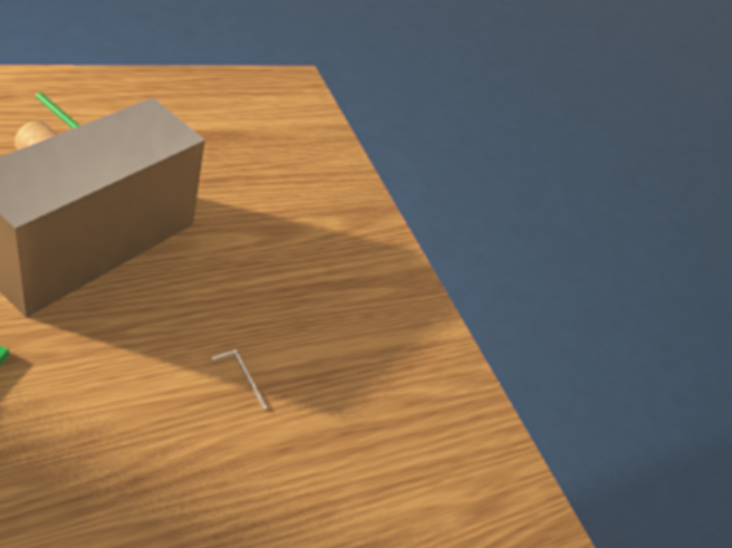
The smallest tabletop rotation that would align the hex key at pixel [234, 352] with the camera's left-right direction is 59°.
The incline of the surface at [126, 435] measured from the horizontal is 0°.
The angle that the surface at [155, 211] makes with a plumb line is 0°.
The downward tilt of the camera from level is 46°.
